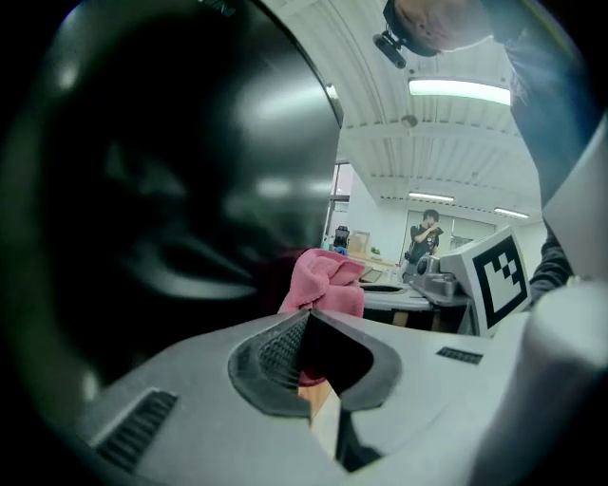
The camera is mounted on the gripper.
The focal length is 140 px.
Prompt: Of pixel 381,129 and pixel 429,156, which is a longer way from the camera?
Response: Pixel 429,156

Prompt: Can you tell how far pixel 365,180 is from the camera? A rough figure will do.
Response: 3.4m

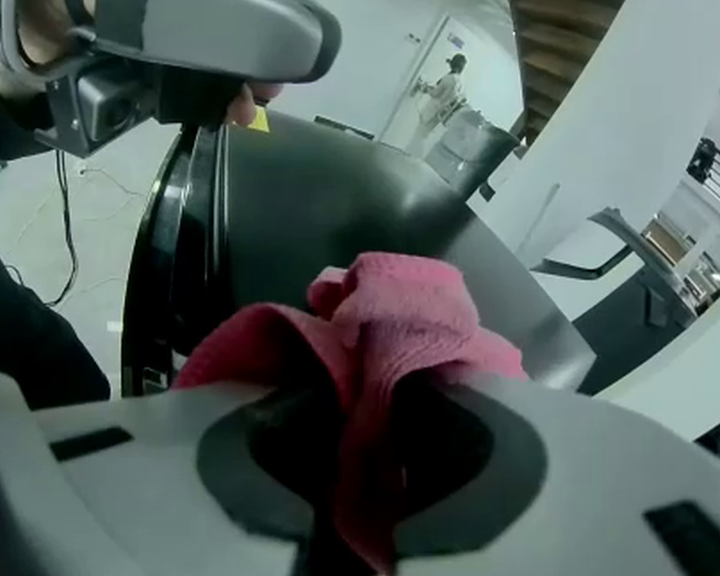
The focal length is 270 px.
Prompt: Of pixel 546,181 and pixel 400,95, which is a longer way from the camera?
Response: Pixel 400,95

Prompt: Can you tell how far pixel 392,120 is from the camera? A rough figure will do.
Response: 3.2m

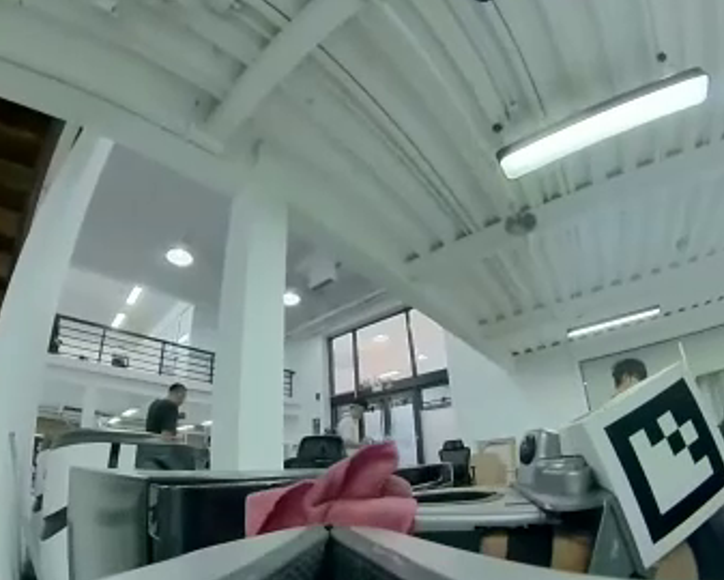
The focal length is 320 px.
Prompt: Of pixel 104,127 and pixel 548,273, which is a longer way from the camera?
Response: Pixel 548,273

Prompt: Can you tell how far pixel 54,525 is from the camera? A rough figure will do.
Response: 0.7m

